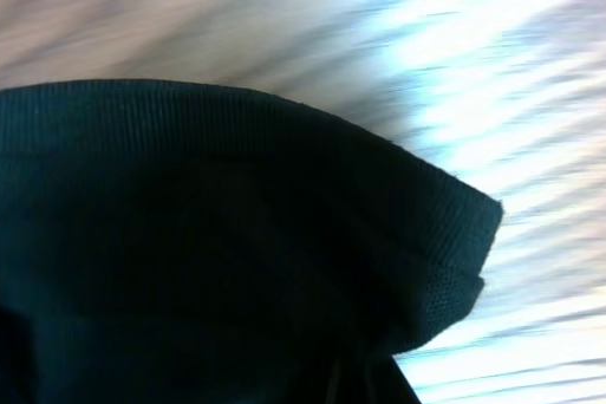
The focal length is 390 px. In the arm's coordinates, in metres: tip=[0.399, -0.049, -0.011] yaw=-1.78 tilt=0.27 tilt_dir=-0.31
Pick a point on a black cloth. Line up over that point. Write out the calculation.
Black cloth: pixel (226, 248)
Going straight down, the gripper lands at: (347, 349)
Error right in the picture ≈ -0.029 m
Error up in the picture ≈ 0.027 m
Picture right, in the arm's axes = (cos(yaw), sin(yaw)) = (cos(-1.78), sin(-1.78)) = (-0.208, -0.978)
Picture up, in the arm's axes = (-sin(yaw), cos(yaw)) = (0.978, -0.208)
Move = error right * picture right + error up * picture up = -0.029 * (-0.208, -0.978) + 0.027 * (0.978, -0.208) = (0.032, 0.023) m
Target = tip + move = (0.399, -0.049) + (0.032, 0.023) = (0.431, -0.026) m
Distance to move = sqrt(0.032^2 + 0.023^2) = 0.039 m
Lined up to begin with (within 0.02 m)? 0.039 >= 0.02, so no
